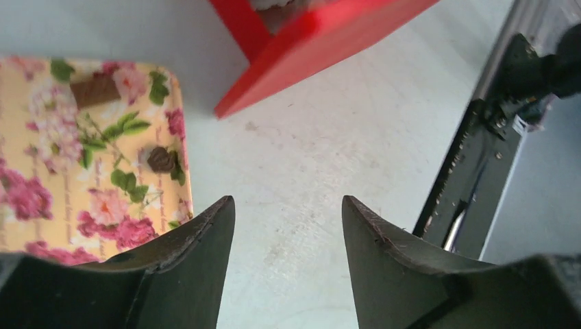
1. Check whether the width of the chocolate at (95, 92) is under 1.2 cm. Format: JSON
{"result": false}
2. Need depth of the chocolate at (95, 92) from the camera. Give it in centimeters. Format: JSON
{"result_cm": 26.6}
